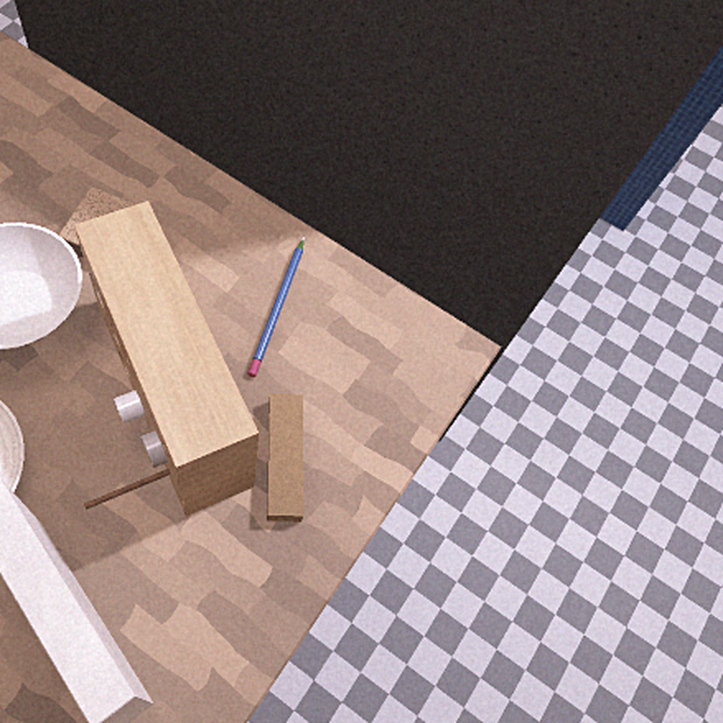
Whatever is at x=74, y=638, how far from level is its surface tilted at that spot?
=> around 0 deg
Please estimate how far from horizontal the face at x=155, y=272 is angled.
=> around 0 deg
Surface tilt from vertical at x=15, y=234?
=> around 29 deg
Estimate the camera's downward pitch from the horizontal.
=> around 63 deg
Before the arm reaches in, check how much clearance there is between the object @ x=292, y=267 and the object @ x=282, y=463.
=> around 2.4 cm
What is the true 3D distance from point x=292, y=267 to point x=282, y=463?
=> around 18.7 cm
